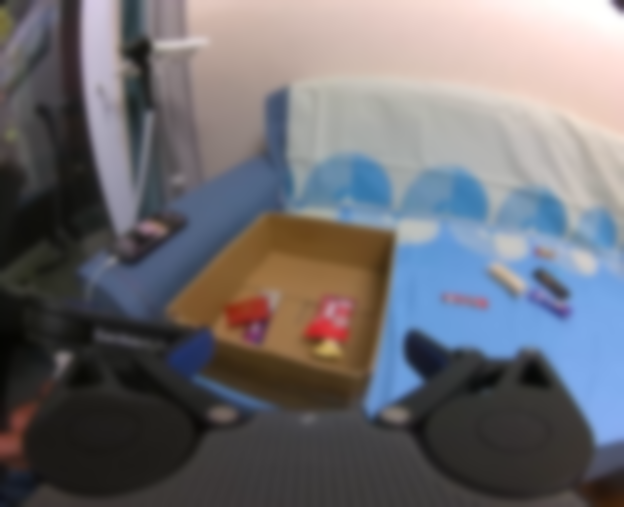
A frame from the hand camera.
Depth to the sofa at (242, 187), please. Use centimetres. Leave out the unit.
71.5

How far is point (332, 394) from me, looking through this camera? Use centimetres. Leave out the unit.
31.9

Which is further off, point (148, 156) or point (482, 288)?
point (148, 156)

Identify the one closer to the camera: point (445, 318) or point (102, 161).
point (445, 318)

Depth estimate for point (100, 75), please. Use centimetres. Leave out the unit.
75.3

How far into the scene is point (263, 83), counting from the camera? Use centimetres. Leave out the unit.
93.1

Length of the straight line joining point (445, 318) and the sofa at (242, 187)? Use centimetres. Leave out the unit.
56.5

